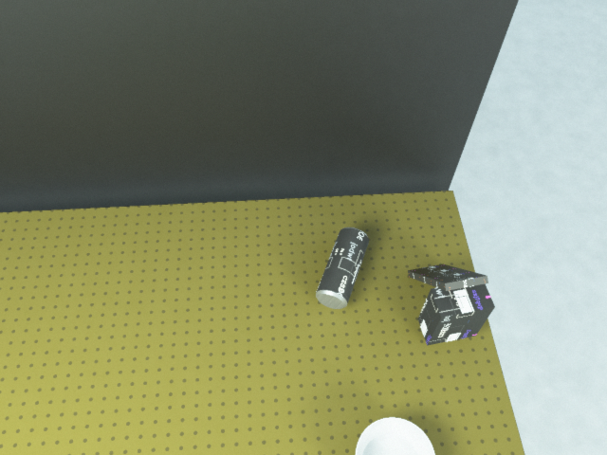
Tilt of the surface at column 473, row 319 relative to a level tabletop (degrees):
90 deg
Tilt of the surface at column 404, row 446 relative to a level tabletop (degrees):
1 deg
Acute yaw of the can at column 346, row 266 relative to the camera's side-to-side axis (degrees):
71 deg
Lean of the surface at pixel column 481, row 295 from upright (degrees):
90 deg
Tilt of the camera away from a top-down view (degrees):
34 deg
